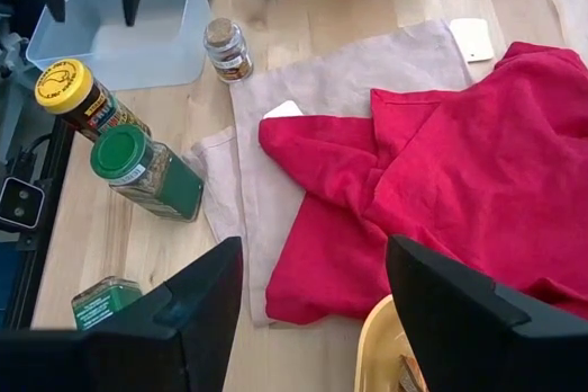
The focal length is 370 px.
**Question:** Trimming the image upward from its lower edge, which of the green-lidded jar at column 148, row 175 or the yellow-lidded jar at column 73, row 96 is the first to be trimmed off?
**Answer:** The green-lidded jar.

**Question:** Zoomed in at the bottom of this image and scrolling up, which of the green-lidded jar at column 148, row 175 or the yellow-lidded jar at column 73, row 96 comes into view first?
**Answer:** The green-lidded jar.

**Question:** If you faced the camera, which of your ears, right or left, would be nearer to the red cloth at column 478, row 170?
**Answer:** Left.

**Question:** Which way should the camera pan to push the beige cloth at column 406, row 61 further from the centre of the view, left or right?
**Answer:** Left.

